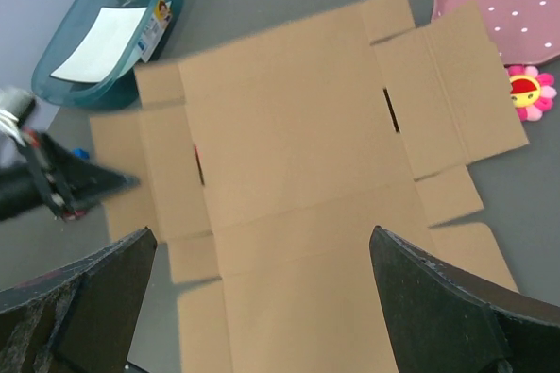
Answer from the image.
If this image is rotated 90 degrees counterclockwise, would the flower toy end up below or above the gripper?
Above.
If the gripper needs to retreat from the flower toy, does it go left or right from the camera's viewpoint?
Left.
